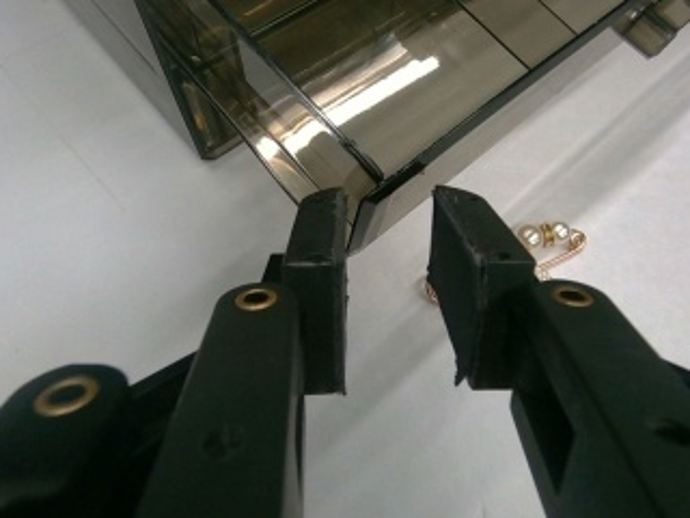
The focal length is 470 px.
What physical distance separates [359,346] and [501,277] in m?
0.071

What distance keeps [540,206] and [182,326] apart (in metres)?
0.121

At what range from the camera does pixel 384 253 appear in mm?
147

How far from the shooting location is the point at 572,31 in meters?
0.186

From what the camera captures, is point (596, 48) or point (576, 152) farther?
point (576, 152)

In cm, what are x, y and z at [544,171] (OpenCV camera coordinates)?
(7.0, -3.1, 16.2)

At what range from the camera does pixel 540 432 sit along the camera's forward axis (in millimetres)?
65

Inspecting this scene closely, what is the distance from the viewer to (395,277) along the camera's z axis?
144mm

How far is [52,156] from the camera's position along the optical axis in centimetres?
15.3

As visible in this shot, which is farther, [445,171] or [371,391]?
[371,391]

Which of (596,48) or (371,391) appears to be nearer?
(596,48)

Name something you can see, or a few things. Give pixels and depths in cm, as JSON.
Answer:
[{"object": "drawer", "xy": [382, 87], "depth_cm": 16.6}, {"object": "clip", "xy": [553, 234], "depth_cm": 15.0}]

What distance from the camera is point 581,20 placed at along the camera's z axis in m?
0.189

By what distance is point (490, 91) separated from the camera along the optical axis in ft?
0.561

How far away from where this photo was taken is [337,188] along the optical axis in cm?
9.3

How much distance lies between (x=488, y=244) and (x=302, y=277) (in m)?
0.031

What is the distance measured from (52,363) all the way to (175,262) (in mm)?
42

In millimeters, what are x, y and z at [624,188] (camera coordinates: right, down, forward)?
(99, -25, 161)
